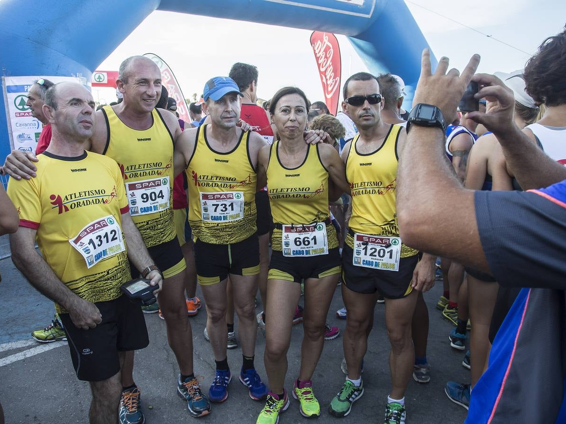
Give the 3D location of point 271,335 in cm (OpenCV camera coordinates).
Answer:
(-8, 85, 257)

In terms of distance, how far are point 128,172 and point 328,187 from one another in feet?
4.95

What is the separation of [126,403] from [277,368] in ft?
3.65

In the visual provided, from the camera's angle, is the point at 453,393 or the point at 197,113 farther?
the point at 197,113

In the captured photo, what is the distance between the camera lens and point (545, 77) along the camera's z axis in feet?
6.32

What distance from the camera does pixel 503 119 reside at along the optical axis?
1.16 m

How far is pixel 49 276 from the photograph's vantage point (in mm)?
1962

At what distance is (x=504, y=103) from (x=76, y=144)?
2177mm

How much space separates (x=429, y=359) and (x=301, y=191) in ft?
6.48

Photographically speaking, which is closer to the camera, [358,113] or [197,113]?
[358,113]

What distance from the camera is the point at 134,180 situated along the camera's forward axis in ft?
8.81

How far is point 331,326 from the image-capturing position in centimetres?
391

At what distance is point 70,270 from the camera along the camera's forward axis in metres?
2.06

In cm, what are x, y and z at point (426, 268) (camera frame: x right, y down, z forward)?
(93, 36, 243)

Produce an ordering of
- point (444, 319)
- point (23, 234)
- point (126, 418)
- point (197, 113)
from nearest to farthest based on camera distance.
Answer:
point (23, 234) < point (126, 418) < point (444, 319) < point (197, 113)

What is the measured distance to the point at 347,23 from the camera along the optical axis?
9.12 meters

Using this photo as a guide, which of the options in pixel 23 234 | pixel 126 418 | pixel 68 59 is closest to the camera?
pixel 23 234

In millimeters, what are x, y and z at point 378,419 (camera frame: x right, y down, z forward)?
(671, 1473, 2657)

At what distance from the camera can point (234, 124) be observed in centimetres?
289

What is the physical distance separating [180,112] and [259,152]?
276 inches

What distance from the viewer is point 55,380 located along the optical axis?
3057 millimetres

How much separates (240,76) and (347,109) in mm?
2149
